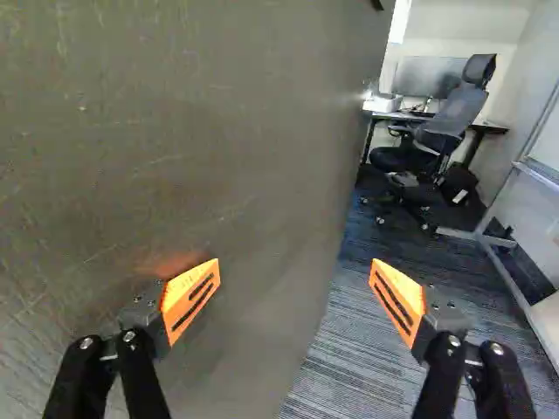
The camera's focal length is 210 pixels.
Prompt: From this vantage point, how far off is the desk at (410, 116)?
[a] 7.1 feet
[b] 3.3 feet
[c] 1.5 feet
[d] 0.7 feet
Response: a

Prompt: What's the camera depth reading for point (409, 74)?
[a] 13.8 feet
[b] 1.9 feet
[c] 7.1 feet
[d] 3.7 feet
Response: c

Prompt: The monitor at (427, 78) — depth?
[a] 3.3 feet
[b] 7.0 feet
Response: b

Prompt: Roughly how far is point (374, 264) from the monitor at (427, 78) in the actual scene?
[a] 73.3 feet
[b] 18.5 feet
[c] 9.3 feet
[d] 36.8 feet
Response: c

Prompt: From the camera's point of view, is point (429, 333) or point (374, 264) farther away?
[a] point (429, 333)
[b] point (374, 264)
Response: b

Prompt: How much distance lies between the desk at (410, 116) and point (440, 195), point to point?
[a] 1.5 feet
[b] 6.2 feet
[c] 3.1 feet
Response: c

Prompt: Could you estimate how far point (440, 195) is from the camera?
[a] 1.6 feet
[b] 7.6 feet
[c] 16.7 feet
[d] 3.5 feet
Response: b

